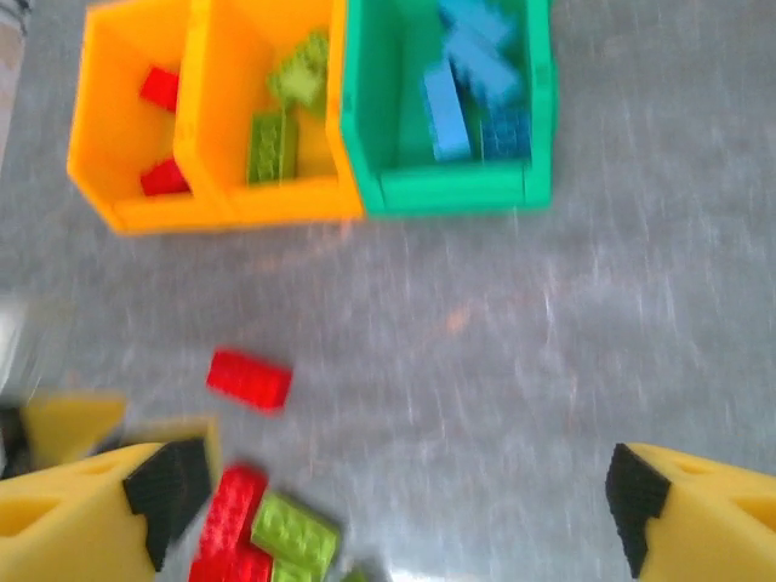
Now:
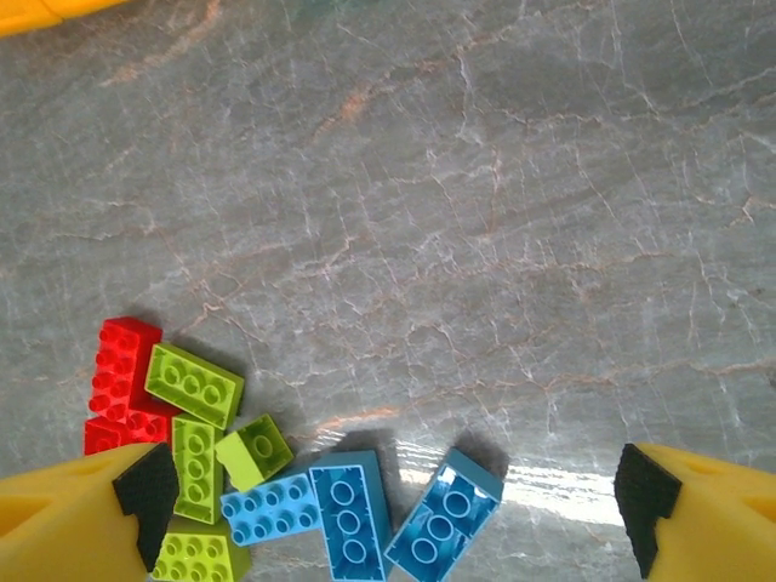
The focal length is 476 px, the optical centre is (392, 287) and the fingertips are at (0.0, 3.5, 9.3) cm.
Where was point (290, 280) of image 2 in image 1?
[390, 453]
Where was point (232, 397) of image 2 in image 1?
[331, 551]
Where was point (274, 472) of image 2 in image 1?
out of view
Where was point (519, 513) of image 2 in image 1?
out of view
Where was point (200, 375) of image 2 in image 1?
[302, 528]
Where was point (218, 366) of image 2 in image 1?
[318, 514]
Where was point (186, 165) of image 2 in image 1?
[308, 347]
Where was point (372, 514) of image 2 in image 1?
out of view
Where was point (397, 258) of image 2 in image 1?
[486, 452]
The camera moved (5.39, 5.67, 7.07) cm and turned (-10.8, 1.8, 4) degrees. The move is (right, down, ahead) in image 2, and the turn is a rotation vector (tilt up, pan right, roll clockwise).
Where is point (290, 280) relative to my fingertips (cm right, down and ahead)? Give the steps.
Match in image 1: (390, 453)
Lens distortion: small
Corrected for the turn = (390, 453) rotated by (10.8, -1.8, -4) degrees = (383, 358)
Parallax in x = 383 - 290 = 93 px
Pixels from centre = 383 - 392 = -9 px
Depth = (focal length * move right - pixels from centre * move ahead) / parallax = (476 * 5.39 - (-9) * 7.07) / 93 = (2565.64 - (-63.63)) / 93 = 2629.27 / 93 = 28.3 cm
Right of the camera = (x - centre x) * depth / focal length = (290 - 392) * 28.3 / 476 = -6.1 cm
Down from the camera = (y - centre y) * depth / focal length = (280 - 287) * 28.3 / 476 = -0.4 cm
From the fingertips = (right, down, depth) - fingertips = (-6.1, -0.4, 28.3) - (0.0, 3.5, 9.3) = (-6.1, -3.9, 19.0) cm
Between the fingers? no
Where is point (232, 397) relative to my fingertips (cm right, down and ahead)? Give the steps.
Match in image 1: (331, 551)
Lens distortion: small
Corrected for the turn = (331, 551) rotated by (10.8, -1.8, -4) degrees = (335, 448)
Parallax in x = 335 - 232 = 103 px
Pixels from centre = 335 - 392 = -57 px
Depth = (focal length * move right - pixels from centre * move ahead) / parallax = (476 * 5.39 - (-57) * 7.07) / 103 = (2565.64 - (-402.99)) / 103 = 2968.63 / 103 = 28.8 cm
Right of the camera = (x - centre x) * depth / focal length = (232 - 392) * 28.8 / 476 = -9.7 cm
Down from the camera = (y - centre y) * depth / focal length = (397 - 287) * 28.8 / 476 = 6.7 cm
From the fingertips = (right, down, depth) - fingertips = (-9.7, 6.7, 28.8) - (0.0, 3.5, 9.3) = (-9.7, 3.2, 19.5) cm
Between the fingers? no
